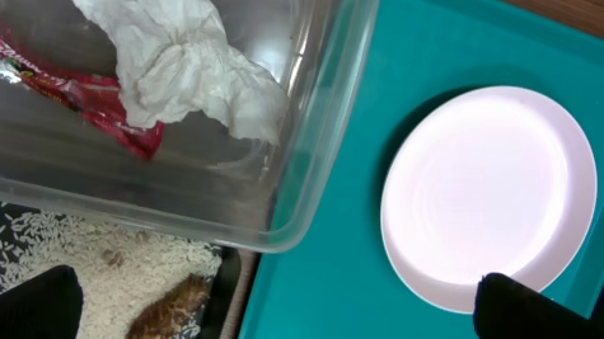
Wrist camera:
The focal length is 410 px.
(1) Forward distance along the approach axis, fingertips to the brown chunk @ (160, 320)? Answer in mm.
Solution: approximately 142 mm
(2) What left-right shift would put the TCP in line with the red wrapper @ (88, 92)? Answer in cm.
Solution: left 11.8 cm
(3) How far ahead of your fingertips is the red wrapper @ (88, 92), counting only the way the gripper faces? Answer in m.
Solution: approximately 0.172 m
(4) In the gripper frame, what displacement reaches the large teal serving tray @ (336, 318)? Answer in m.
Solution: right 0.048 m, down 0.212 m, forward 0.175 m
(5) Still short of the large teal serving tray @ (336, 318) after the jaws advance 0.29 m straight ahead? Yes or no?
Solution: no
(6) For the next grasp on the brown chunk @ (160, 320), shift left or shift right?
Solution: left
